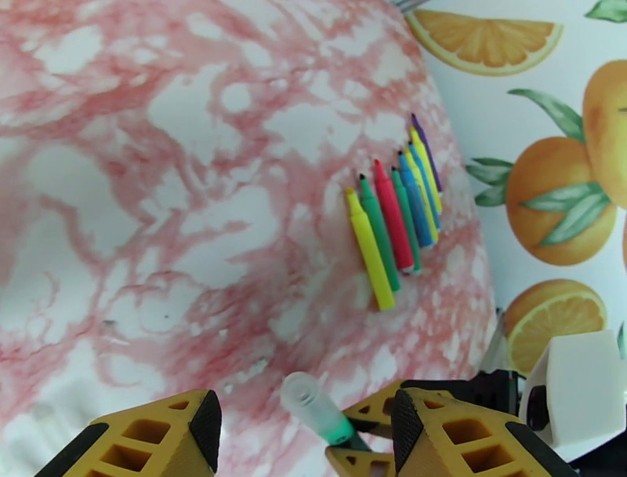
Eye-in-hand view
Input: Are the gripper and the red pen at pixel (384, 186) aligned to within 2 in? Return a boolean.
Output: false
Input: Is the green pen at pixel (371, 205) sitting left or right of the fingertips? Reply in plain English.
Output: I'd say right.
Input: What is the remaining forward travel for the fingers to reach the green pen at pixel (371, 205)? Reply in plain English.
Output: Approx. 9.2 in.
Input: what depth is the red pen at pixel (384, 186) at
Reply in plain English.
Output: Somewhere near 13.2 in.
